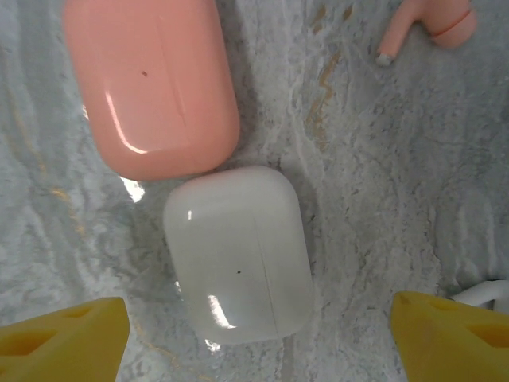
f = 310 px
If I add a logo on one half, which half keeps it off the closed coral case located at (x=152, y=83), left or right? Answer: Right.
Does dragging the closed coral case located at (x=152, y=83) leftward take it away from the middle of the image? Answer: Yes.
